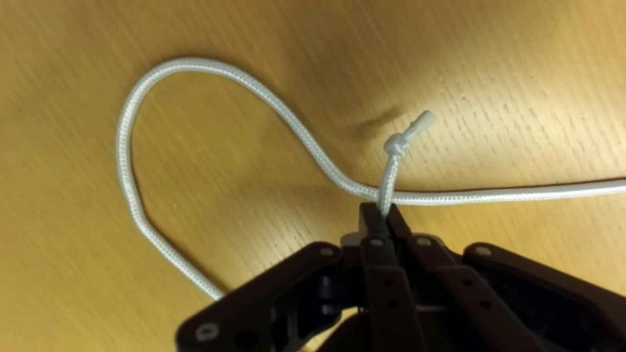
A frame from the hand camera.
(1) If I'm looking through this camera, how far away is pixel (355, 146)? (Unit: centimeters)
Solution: About 18.5 cm.
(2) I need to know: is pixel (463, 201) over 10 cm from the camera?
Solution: Yes.
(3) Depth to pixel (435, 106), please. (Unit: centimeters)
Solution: I'd say 17.9 cm.
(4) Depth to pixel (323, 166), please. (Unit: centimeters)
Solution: 18.6 cm from the camera.
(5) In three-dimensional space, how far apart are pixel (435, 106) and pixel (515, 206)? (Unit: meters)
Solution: Straight line: 0.068 m.
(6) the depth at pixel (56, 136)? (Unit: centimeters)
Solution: That's 19.1 cm.
